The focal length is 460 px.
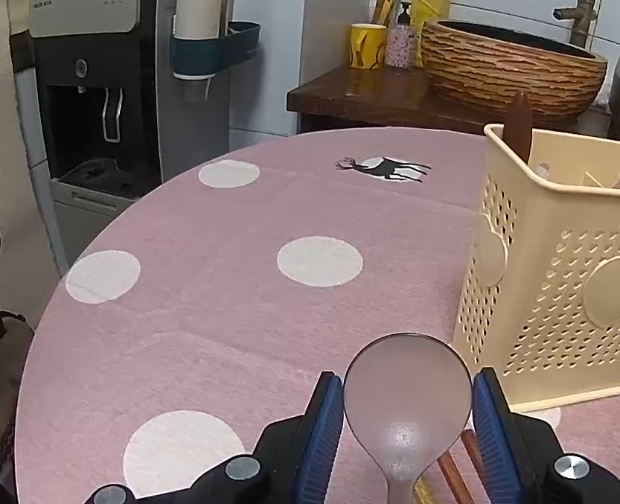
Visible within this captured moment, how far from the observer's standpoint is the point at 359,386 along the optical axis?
122 millimetres

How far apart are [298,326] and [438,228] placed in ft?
0.600

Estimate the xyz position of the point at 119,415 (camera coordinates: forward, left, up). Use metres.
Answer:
(0.246, 0.119, -0.095)

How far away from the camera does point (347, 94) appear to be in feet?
2.640

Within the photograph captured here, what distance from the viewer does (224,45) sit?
695 millimetres

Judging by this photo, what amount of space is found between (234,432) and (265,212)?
24.1cm

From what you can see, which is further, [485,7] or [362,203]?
[485,7]

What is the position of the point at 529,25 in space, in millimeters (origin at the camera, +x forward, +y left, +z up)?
(952, -522, 583)

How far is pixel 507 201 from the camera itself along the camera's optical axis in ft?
0.619

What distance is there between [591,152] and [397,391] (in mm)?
189

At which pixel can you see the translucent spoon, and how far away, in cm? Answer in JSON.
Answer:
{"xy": [404, 422], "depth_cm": 11.5}

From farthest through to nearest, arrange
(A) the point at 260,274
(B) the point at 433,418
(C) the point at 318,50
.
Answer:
(C) the point at 318,50 > (A) the point at 260,274 > (B) the point at 433,418

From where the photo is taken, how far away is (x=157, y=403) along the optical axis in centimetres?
25.6

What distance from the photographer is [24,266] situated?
0.875m

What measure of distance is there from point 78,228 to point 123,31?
0.448 meters

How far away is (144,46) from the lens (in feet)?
2.120

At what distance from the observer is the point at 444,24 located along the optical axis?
863 mm

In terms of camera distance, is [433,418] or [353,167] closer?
[433,418]
